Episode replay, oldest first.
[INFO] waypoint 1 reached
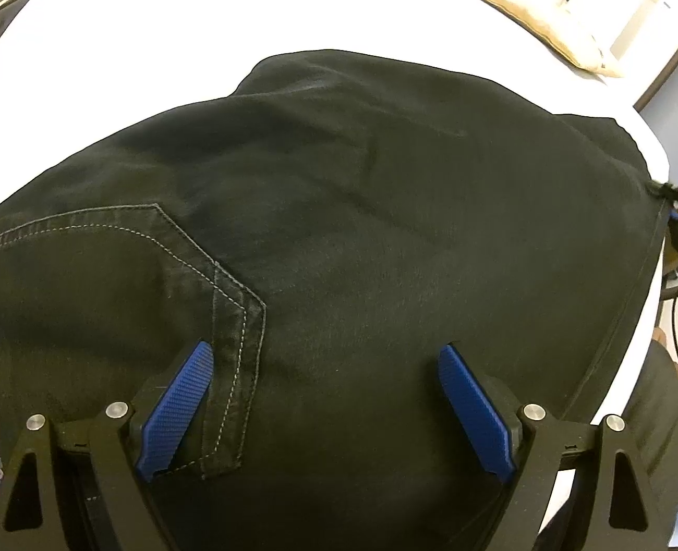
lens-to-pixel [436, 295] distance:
14.2 cm
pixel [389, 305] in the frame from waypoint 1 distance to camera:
13.8 cm
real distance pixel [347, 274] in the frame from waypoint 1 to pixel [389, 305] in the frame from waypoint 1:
2.2 cm
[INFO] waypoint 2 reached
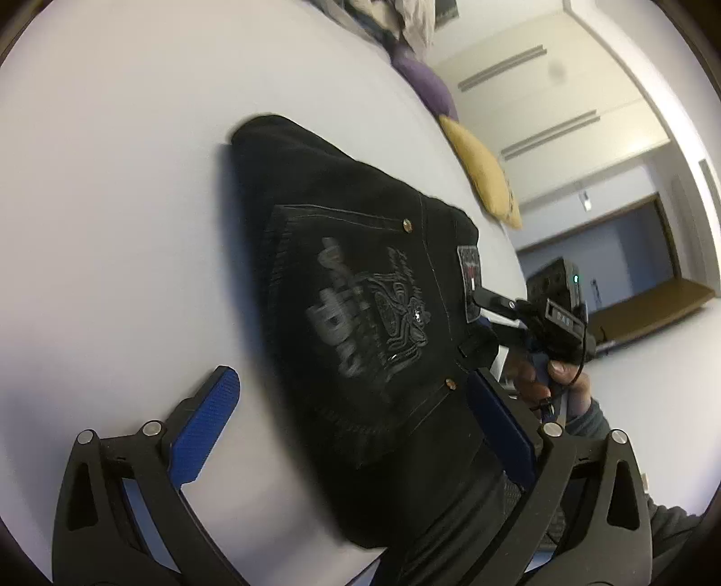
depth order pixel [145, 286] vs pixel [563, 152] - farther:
pixel [563, 152]
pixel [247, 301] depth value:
12.5 cm
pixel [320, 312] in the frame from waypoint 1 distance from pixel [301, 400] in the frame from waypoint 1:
3.8 cm
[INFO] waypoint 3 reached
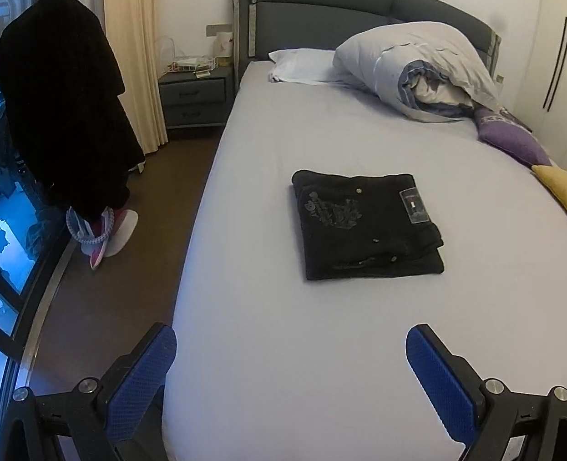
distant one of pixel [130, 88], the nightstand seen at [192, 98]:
the nightstand seen at [192, 98]
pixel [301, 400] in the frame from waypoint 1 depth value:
12.3 cm
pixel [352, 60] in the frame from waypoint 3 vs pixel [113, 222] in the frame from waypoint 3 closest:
pixel [352, 60] in the frame from waypoint 3
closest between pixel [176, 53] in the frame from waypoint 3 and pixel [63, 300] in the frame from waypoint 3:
pixel [63, 300] in the frame from waypoint 3
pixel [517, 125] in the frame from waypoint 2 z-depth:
182.6 cm
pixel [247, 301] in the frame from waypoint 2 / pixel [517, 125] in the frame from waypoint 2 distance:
273.6 cm
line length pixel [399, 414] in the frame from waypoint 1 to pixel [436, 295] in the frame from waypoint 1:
5.5 cm
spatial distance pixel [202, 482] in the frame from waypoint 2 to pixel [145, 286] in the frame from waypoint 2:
8.0 cm
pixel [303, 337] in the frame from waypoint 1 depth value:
13.1 cm
